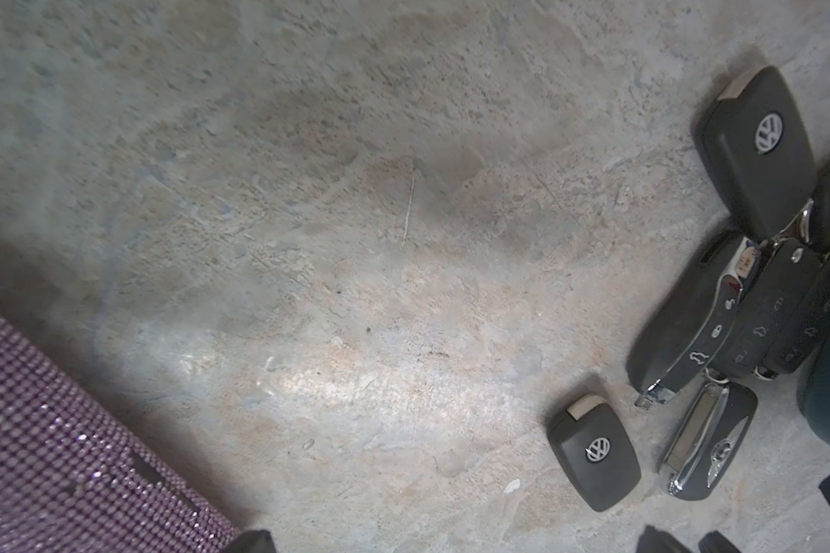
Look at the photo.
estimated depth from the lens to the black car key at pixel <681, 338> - 169 mm.
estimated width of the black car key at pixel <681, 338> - 29 mm.
